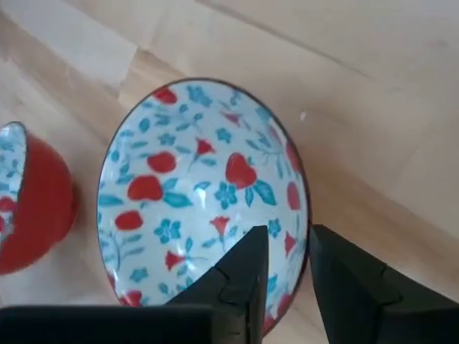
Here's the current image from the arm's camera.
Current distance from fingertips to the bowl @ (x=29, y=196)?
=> 190 mm.
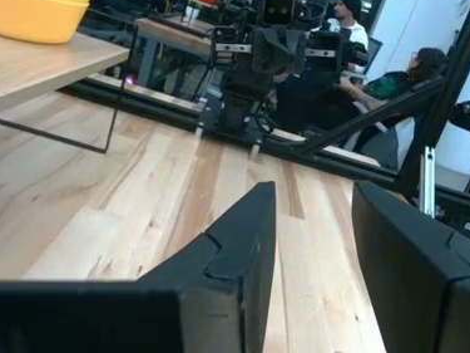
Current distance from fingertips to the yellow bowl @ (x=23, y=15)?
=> 380 mm.
